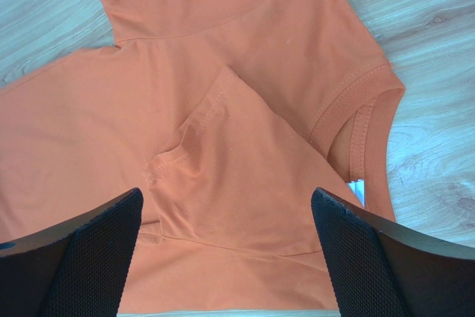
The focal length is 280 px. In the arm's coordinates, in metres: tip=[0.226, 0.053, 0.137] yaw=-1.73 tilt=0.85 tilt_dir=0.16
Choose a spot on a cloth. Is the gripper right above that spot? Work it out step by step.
Cloth: at (226, 113)
Where the gripper would land: (275, 164)
Offset right in the image ~ -0.048 m
Offset up in the image ~ 0.048 m
Image right, in the arm's axes = (cos(yaw), sin(yaw)) = (cos(-1.73), sin(-1.73)) = (-0.159, -0.987)
Image up, in the arm's axes = (-sin(yaw), cos(yaw)) = (0.987, -0.159)
Move = offset right * image right + offset up * image up = -0.048 * (-0.159, -0.987) + 0.048 * (0.987, -0.159) = (0.055, 0.040) m
New position = tip + move = (0.226, 0.053) + (0.055, 0.040) = (0.281, 0.093) m
Distance to move = sqrt(0.055**2 + 0.040**2) = 0.068 m
Lined up (within 0.02 m)? 0.068 >= 0.02, so no
